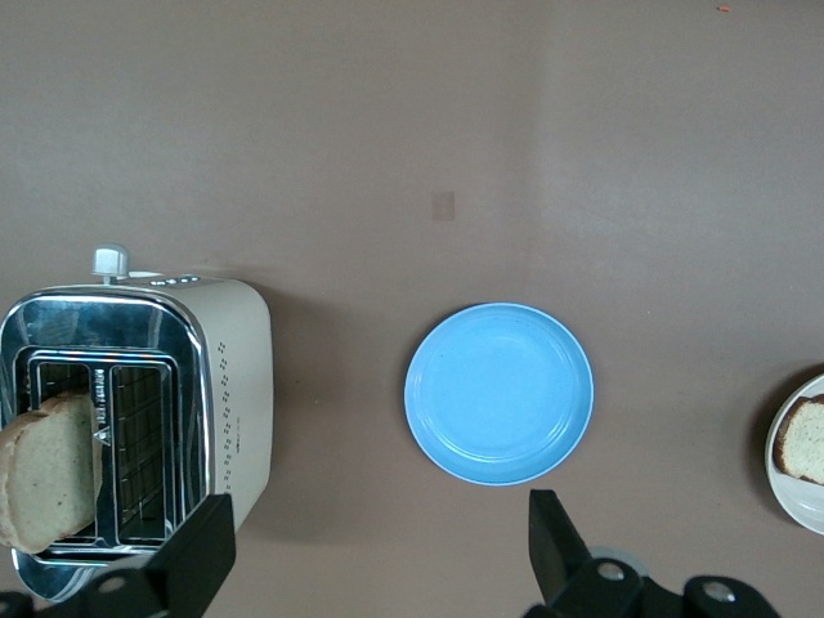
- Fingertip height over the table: 37.6 cm
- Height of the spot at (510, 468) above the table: 1.5 cm
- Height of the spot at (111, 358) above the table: 18.3 cm
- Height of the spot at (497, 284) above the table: 0.0 cm
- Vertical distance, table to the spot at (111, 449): 18.1 cm
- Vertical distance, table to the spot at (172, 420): 18.1 cm
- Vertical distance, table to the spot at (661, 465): 0.0 cm
